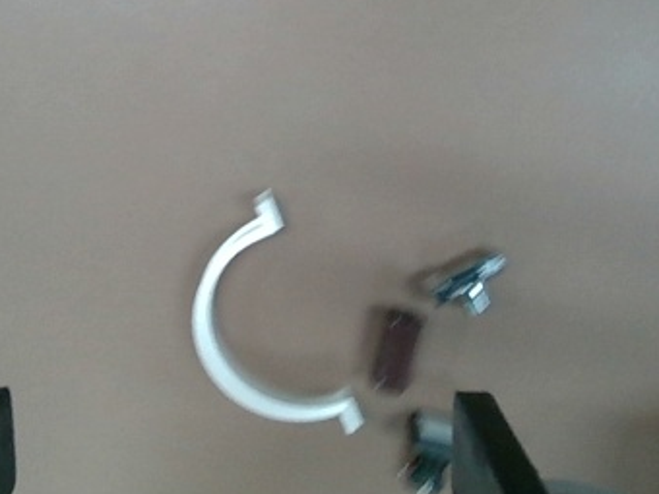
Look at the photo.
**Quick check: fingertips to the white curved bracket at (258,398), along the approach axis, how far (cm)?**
41.1cm.

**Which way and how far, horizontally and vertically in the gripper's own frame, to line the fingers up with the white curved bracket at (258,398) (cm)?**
0.7cm left and 17.0cm down.

